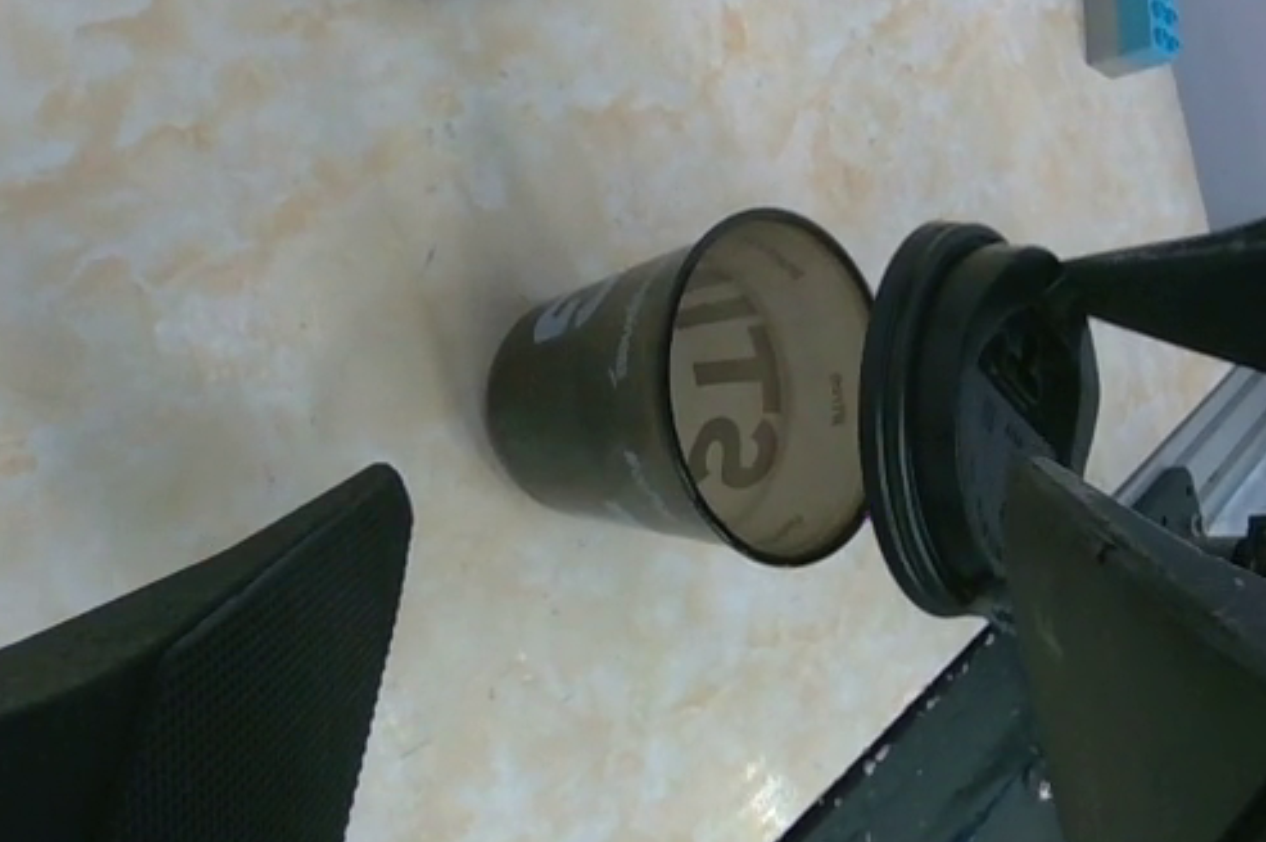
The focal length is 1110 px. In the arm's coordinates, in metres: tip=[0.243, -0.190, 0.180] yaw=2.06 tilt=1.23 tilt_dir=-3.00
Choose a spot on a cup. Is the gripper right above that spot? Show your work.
Cup: pixel (735, 378)
Spot straight below the gripper: (221, 528)
Offset right in the image ≈ 0.134 m
Offset up in the image ≈ 0.049 m
Image right, in the arm's axes = (cos(yaw), sin(yaw)) = (cos(2.06), sin(2.06)) = (-0.470, 0.883)
Image up, in the arm's axes = (-sin(yaw), cos(yaw)) = (-0.883, -0.470)
Move = offset right × image right + offset up × image up = 0.134 × (-0.470, 0.883) + 0.049 × (-0.883, -0.470) = (-0.106, 0.095) m
New position = tip + move = (0.243, -0.190) + (-0.106, 0.095) = (0.137, -0.095) m
Distance to move = √((-0.106)² + 0.095²) = 0.142 m
Lined up (within 0.02 m)? 0.142 ≥ 0.02, so no
